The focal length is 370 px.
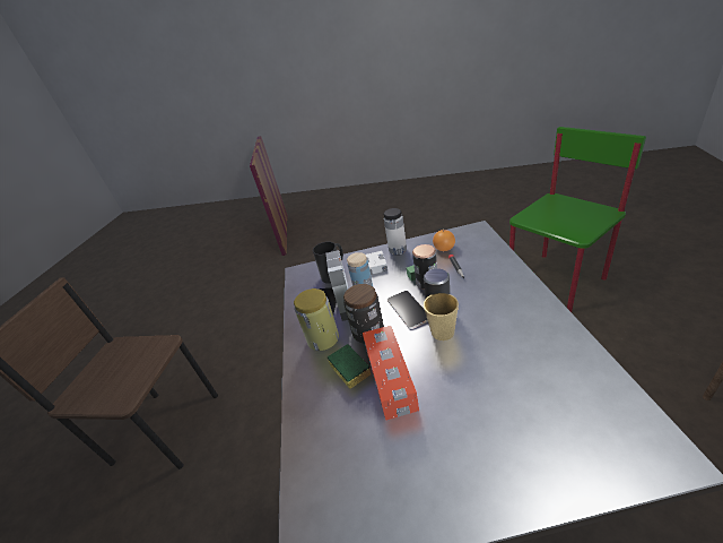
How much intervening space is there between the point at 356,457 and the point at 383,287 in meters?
0.53

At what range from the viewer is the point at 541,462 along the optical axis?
0.68m

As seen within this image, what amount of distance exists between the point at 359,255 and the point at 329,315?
0.24 meters

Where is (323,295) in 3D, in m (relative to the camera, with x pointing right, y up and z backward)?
(-0.094, -0.061, -0.933)

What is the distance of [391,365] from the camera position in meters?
0.82

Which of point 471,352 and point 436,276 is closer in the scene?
point 471,352

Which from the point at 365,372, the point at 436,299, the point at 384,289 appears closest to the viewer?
the point at 365,372

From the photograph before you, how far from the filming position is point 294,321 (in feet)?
3.61

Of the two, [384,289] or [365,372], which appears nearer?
[365,372]

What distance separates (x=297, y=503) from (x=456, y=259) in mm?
812

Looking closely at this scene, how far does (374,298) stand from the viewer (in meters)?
0.92

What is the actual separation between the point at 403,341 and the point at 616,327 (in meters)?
1.57

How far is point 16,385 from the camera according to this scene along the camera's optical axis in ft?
4.75

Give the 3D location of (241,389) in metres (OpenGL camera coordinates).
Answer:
(-0.664, -0.651, -2.064)

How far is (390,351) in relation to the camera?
2.816 ft

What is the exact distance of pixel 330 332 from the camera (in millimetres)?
963

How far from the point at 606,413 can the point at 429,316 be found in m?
0.39

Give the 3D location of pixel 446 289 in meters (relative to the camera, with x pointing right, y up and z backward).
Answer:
(0.218, -0.045, -0.955)

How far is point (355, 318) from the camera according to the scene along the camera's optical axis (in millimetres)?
926

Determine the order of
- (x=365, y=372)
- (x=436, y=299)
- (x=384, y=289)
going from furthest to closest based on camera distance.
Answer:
(x=384, y=289) > (x=436, y=299) > (x=365, y=372)

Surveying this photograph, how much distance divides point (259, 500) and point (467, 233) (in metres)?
1.38

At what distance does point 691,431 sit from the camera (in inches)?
58.46
